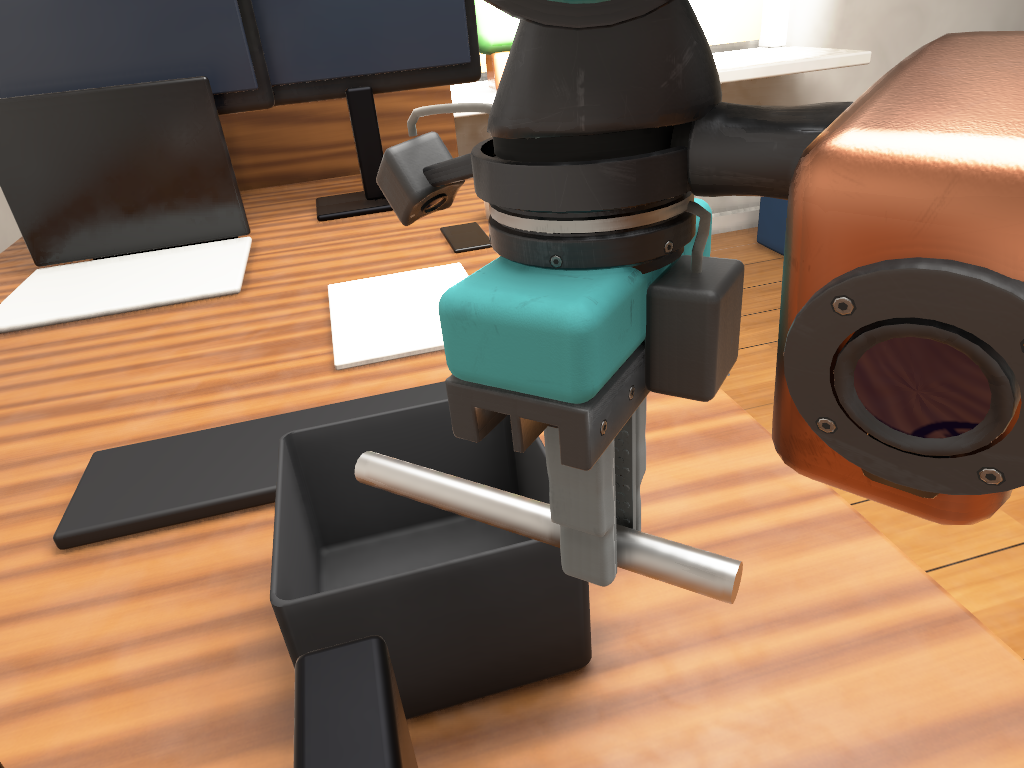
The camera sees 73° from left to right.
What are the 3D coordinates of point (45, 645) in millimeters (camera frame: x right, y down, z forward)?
(-346, 194, 512)

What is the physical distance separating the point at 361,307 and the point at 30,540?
0.513m

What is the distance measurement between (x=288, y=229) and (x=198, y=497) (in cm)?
95.5

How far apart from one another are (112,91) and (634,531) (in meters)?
1.342

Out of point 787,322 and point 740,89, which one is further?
point 740,89

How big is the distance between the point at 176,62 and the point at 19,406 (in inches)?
30.79

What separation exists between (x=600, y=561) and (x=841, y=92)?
3884 mm

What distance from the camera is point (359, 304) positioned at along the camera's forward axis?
102.4cm

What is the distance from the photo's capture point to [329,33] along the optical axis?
1384mm

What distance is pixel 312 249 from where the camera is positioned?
1318 millimetres

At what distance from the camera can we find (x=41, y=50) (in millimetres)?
1245

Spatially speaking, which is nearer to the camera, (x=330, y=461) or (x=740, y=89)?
(x=330, y=461)

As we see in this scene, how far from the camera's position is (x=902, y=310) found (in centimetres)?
9.7

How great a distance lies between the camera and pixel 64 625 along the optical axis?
52.7 centimetres

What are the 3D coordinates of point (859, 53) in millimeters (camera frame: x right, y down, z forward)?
(1402, -1334, 2784)

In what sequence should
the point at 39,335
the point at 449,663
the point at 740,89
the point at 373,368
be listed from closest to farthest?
the point at 449,663, the point at 373,368, the point at 39,335, the point at 740,89

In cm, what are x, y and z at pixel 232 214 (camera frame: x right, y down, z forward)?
(-55.3, -33.5, 136.4)

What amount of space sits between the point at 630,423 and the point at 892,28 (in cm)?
399.8

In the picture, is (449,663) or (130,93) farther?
(130,93)

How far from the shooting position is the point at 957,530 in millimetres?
1591

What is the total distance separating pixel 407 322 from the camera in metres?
0.951

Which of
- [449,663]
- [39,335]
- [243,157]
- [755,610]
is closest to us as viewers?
[449,663]

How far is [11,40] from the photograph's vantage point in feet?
4.027
